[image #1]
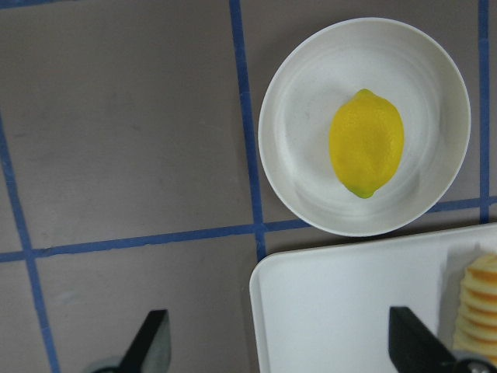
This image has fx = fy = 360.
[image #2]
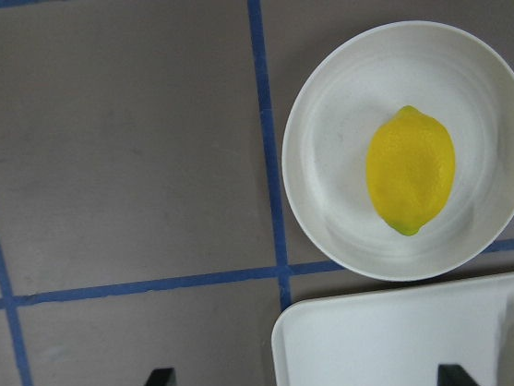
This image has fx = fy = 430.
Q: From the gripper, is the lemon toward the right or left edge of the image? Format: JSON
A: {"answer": "right"}
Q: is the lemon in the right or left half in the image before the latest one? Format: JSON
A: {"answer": "right"}
